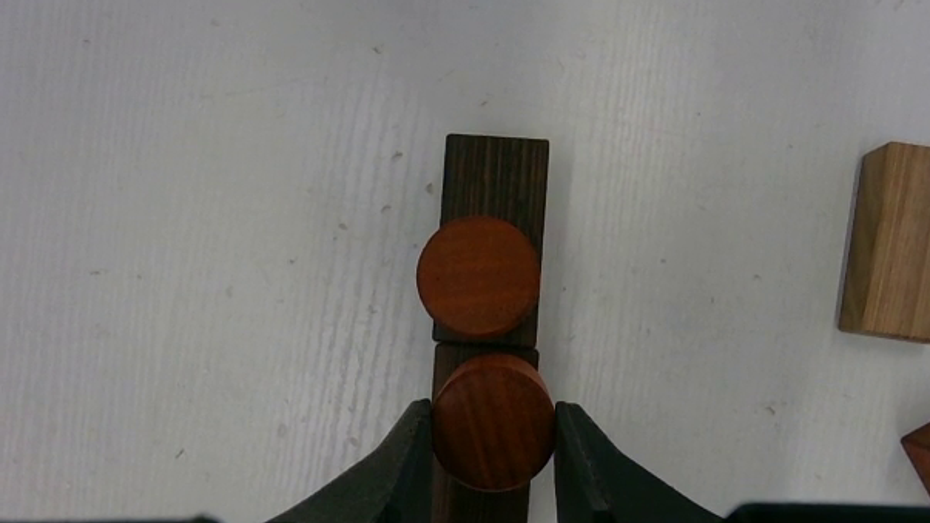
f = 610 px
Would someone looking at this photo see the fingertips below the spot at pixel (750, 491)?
No.

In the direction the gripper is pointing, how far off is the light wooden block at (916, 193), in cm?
Roughly 6.4 cm ahead of the tips.

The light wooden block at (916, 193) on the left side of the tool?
No.

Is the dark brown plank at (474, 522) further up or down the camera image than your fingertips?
In the camera image, the dark brown plank at (474, 522) appears further down.

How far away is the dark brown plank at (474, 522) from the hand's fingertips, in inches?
1.6 in, roughly.

